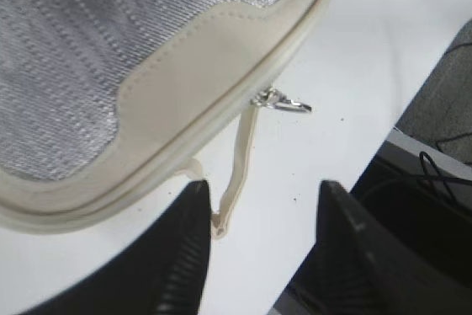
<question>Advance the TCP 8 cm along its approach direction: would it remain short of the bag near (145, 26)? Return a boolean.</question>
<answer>false</answer>
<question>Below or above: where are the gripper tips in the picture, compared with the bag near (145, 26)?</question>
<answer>below</answer>
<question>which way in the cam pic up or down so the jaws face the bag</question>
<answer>up</answer>
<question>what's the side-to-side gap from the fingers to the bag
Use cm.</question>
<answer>4.0 cm left</answer>
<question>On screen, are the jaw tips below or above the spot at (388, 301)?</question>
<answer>above</answer>
